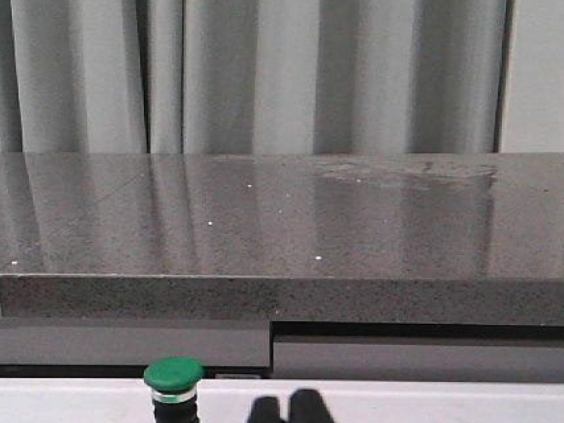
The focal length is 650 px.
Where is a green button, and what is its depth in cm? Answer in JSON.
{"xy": [171, 373], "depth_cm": 42.7}
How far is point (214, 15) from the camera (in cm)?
106.4
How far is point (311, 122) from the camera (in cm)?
110.3
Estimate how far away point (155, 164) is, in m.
1.029
